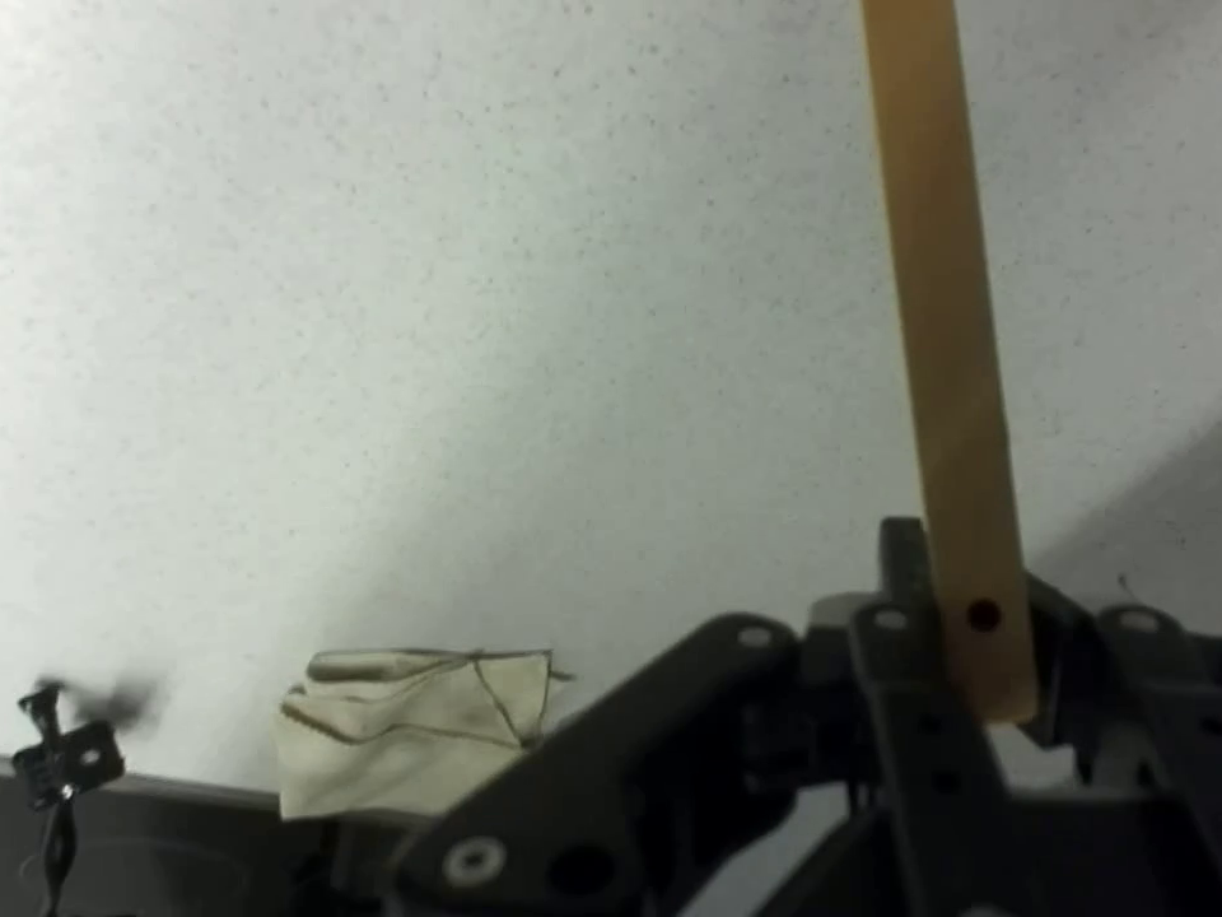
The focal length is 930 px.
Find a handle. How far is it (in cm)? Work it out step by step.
Position in the image: (945, 293)
Edges: (905, 366), (998, 354)
Size in the image = √((998 − 905)² + (366 − 354)²) = 94 px
Real size ≈ 1.2 cm
Distance = focal length × real size ÷ size in the image = 930 × 1.2 ÷ 94 = 11.9 cm
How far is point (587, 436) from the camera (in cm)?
43.4
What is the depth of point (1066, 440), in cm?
47.0
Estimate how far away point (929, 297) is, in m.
0.117
